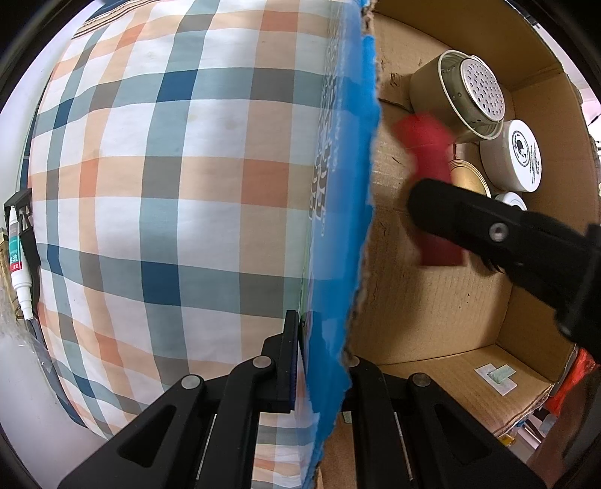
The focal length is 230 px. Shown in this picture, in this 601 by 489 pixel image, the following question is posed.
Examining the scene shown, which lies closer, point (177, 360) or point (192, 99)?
point (192, 99)

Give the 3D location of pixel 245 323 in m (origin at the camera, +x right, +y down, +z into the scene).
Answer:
(-0.040, 0.049, 0.157)

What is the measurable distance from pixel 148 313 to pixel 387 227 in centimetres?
18.7

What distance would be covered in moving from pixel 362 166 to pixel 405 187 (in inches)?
5.15

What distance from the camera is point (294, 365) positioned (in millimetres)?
80

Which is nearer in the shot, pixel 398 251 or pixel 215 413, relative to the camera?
pixel 215 413

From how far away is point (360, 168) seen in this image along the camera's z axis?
4.1cm

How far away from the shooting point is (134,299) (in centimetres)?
14.0

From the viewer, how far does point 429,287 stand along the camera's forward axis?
0.536 ft

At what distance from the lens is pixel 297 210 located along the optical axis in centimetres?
14.8

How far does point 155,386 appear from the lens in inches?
6.06

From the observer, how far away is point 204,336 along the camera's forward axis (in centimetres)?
15.4

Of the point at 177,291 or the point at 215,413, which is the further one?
the point at 177,291

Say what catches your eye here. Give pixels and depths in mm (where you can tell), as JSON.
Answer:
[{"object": "white glue tube", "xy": [16, 259]}, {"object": "plaid cushion", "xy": [169, 187], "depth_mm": 133}]

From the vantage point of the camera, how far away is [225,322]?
155 mm

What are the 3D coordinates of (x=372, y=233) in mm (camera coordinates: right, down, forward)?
(48, -14, 151)

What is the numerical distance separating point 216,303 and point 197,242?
44 mm

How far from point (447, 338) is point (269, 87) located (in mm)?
256
